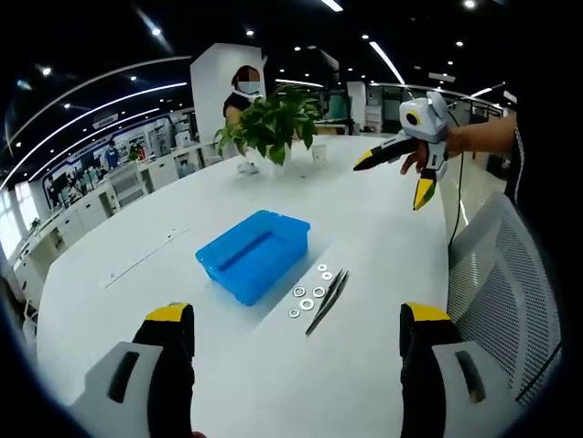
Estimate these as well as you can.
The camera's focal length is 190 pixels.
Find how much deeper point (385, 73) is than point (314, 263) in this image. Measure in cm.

Roughly 372.5 cm

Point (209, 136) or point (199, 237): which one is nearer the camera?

Point (199, 237)

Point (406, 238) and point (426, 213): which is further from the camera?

Point (426, 213)

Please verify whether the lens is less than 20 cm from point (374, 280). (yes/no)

No

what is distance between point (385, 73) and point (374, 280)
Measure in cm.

Roughly 641.6 cm

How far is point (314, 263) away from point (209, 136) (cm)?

Roughly 405.1 cm

